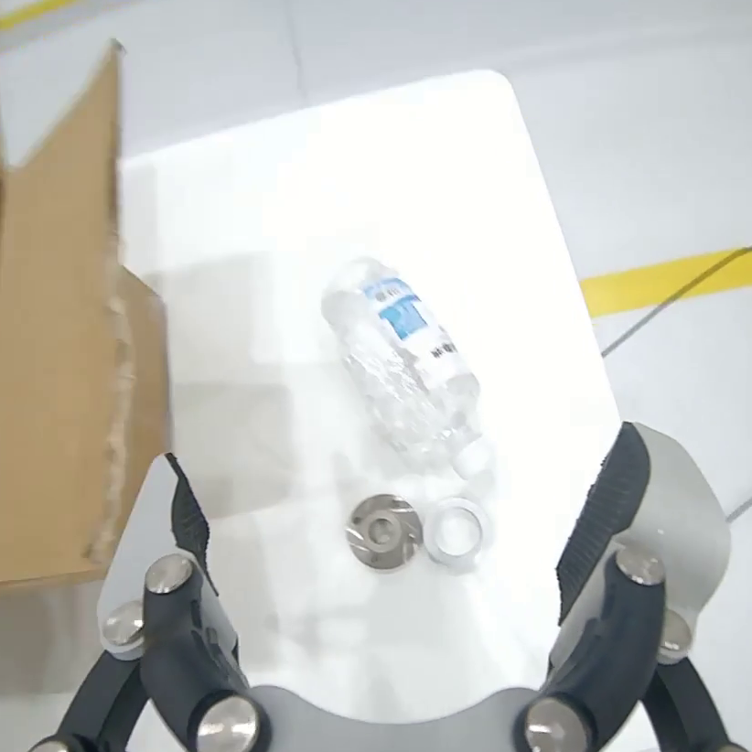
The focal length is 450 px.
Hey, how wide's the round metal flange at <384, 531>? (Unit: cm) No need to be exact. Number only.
6
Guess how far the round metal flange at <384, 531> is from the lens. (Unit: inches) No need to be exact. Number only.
13
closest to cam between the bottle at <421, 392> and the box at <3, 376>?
box
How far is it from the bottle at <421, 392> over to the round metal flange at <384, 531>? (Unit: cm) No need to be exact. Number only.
10
